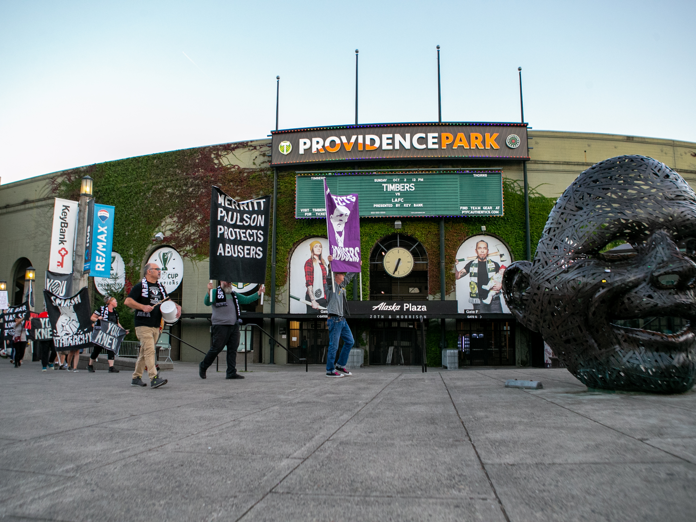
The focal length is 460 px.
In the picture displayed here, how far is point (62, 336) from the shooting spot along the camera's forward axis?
11548 millimetres

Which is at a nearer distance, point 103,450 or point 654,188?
point 103,450

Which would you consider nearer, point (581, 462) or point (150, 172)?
point (581, 462)

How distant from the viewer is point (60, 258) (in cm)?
1881

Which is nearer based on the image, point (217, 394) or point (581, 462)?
point (581, 462)

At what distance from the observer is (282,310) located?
850 inches

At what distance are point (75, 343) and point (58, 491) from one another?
36.5 ft

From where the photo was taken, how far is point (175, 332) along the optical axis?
22880mm

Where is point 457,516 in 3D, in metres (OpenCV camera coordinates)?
(0.42, 0.98, 1.76)

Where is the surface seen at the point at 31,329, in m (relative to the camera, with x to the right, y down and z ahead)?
(-9.50, 2.07, 13.81)

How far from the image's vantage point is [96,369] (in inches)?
526

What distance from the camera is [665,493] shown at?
189cm

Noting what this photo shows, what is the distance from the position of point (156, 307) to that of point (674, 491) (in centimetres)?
633

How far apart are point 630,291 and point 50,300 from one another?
12661 millimetres

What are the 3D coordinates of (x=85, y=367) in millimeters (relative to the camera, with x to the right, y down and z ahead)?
(-8067, 3254, 14123)

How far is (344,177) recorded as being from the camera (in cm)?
2094

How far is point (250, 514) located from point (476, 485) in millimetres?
1021

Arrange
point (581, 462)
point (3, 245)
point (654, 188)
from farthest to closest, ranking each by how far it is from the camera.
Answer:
point (3, 245) → point (654, 188) → point (581, 462)

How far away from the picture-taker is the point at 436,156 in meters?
20.8

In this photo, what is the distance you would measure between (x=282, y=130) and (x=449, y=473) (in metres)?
21.2

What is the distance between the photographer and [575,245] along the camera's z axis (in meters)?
5.10

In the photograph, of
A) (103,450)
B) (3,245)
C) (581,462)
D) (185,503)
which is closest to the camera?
(185,503)

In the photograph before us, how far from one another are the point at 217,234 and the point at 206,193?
51.1 ft
